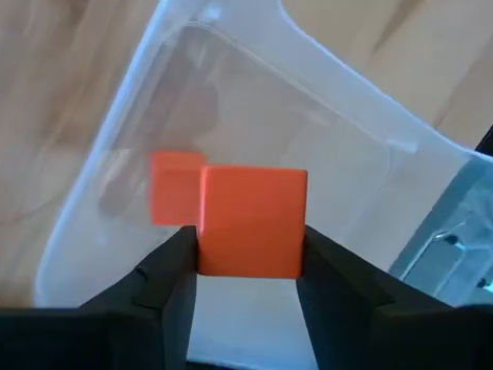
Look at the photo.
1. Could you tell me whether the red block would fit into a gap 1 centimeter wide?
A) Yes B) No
B
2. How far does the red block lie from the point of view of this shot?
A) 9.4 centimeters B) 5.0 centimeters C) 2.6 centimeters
A
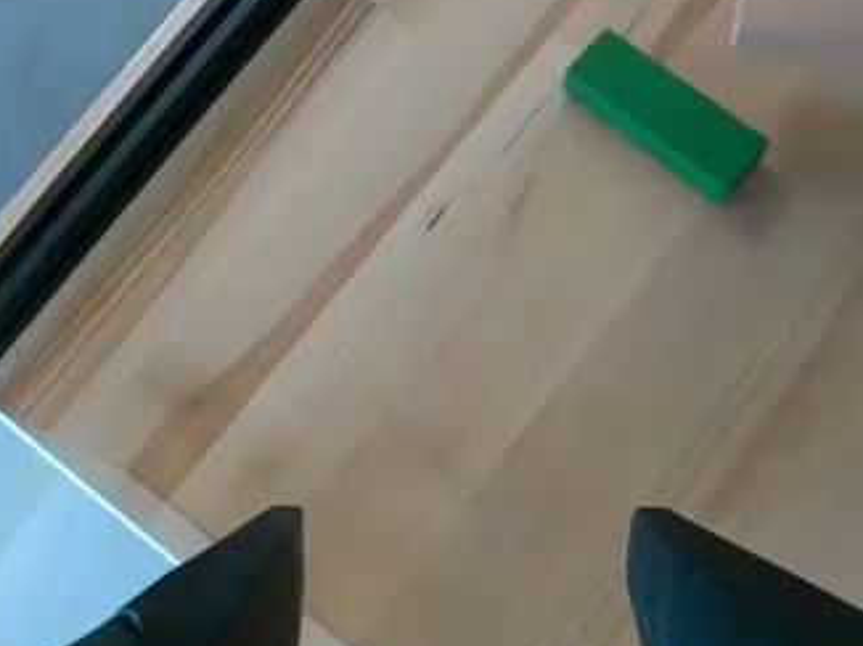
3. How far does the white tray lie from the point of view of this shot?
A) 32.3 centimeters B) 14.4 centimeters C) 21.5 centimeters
A
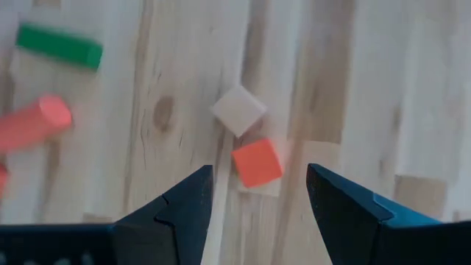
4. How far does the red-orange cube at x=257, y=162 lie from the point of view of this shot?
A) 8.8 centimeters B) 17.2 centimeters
B
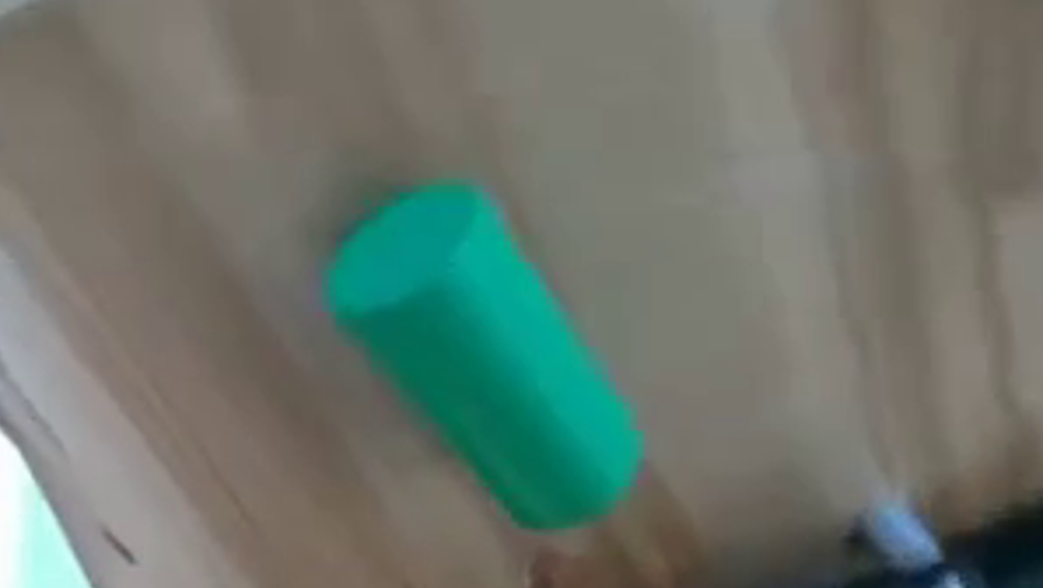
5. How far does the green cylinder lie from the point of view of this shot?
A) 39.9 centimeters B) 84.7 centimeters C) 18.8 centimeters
C
